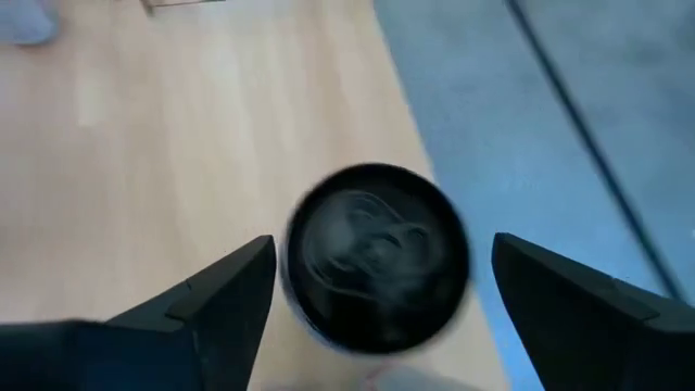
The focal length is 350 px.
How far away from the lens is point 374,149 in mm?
286

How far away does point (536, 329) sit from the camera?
0.085 m

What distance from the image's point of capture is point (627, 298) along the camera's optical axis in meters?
0.067

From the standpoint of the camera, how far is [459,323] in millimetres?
250

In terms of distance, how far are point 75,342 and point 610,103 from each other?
79.83 inches

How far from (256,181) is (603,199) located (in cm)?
160.5

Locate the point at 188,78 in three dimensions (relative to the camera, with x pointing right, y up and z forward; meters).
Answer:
(-0.128, 0.095, 0.286)

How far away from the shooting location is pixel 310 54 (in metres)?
0.309

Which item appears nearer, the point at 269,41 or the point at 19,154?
the point at 269,41

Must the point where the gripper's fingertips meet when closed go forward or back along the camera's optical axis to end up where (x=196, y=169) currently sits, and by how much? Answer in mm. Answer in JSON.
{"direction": "forward", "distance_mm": 152}

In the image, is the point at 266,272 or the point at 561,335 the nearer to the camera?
the point at 561,335

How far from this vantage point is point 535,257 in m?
0.087

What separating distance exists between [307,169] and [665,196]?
181.1cm

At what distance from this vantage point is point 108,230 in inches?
14.81

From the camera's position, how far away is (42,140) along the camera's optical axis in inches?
15.71

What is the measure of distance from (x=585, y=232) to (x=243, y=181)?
4.928 ft

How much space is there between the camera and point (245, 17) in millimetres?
313

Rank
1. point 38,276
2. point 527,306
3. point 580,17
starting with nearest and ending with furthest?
point 527,306 → point 38,276 → point 580,17

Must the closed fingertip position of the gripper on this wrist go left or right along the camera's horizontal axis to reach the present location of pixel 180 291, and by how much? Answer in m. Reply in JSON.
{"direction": "left", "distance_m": 0.044}

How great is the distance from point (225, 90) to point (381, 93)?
130 mm

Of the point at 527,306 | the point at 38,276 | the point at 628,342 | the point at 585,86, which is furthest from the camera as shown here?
the point at 585,86

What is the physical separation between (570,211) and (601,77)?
728mm

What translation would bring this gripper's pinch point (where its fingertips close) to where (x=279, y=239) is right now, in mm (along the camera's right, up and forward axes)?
(-58, -12, 141)

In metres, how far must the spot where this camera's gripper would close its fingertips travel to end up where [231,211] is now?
0.172

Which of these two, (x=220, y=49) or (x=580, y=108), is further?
(x=580, y=108)

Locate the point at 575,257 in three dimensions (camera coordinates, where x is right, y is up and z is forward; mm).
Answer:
(864, -234, 1326)

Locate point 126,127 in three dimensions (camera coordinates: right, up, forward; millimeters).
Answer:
(-262, 82, 417)
